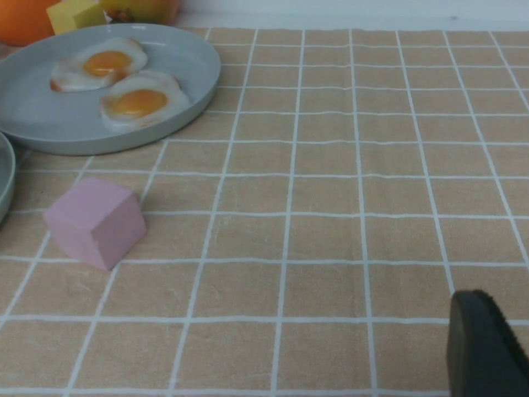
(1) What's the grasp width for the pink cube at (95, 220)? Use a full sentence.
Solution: To grasp the pink cube at (95, 220), the gripper must open about 53 millimeters.
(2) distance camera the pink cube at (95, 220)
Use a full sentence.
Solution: From where the picture was taken, the pink cube at (95, 220) is about 267 millimeters away.
